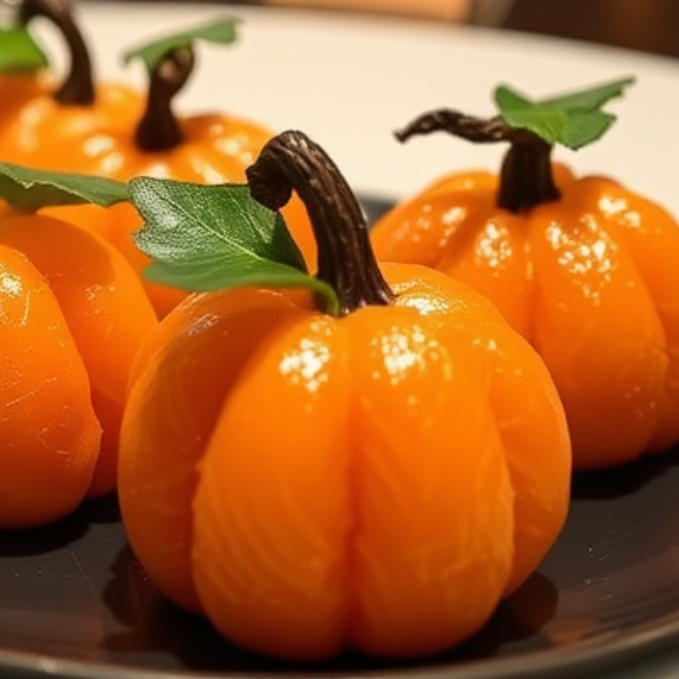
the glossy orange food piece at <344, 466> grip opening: 6.7 centimetres
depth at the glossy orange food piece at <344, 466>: 40.7 centimetres
